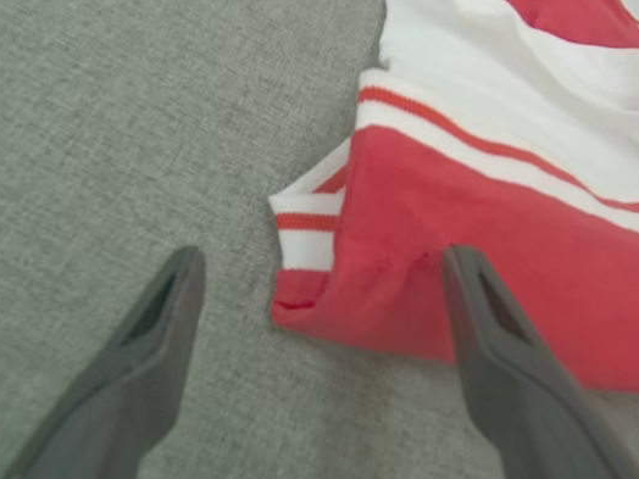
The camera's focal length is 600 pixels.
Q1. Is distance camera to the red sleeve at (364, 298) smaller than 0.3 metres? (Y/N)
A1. Y

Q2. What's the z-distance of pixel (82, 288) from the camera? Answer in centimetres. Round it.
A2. 11 centimetres

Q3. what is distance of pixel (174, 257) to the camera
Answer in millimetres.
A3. 103 millimetres

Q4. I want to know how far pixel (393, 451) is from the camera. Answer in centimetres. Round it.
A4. 12 centimetres

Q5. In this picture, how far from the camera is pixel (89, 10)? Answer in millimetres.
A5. 147 millimetres

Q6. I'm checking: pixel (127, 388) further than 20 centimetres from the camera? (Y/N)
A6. N

